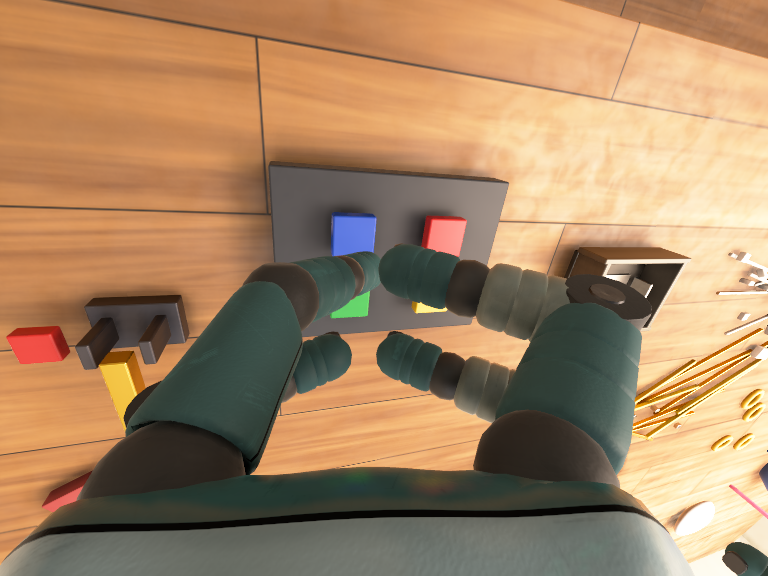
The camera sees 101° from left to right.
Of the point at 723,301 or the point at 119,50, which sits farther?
the point at 723,301

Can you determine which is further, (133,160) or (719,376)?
(719,376)

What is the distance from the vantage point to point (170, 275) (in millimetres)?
311

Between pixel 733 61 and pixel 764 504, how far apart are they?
232.9 centimetres

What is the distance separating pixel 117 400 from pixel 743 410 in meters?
1.426

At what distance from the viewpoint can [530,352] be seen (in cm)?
6.3

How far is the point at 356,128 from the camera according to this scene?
0.969ft

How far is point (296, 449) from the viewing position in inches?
18.71

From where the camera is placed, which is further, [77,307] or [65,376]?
[65,376]

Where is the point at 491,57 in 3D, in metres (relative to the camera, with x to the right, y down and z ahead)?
(0.102, -0.219, 0.298)

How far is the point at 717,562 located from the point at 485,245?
2990mm

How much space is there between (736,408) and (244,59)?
4.463 feet

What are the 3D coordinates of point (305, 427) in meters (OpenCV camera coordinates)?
(-0.115, 0.204, 0.459)

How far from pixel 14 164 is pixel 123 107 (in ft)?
0.309

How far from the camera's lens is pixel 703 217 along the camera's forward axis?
48.0 centimetres

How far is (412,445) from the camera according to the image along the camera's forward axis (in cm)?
54.9

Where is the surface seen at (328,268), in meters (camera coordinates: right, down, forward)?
(-0.016, -0.006, 0.089)

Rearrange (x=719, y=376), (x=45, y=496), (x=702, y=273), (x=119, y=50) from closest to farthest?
(x=119, y=50) < (x=45, y=496) < (x=702, y=273) < (x=719, y=376)

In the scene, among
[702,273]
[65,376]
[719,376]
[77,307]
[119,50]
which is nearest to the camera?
[119,50]

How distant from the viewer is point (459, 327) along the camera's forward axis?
1.473 feet

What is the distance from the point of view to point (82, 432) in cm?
36.5

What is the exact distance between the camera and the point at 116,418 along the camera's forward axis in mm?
369

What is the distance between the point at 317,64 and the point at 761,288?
87.4 centimetres
